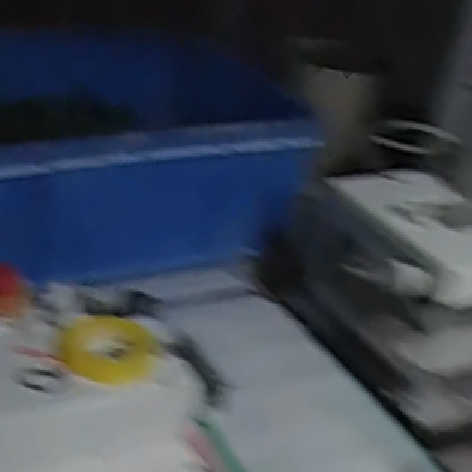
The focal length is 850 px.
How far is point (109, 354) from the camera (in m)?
0.511
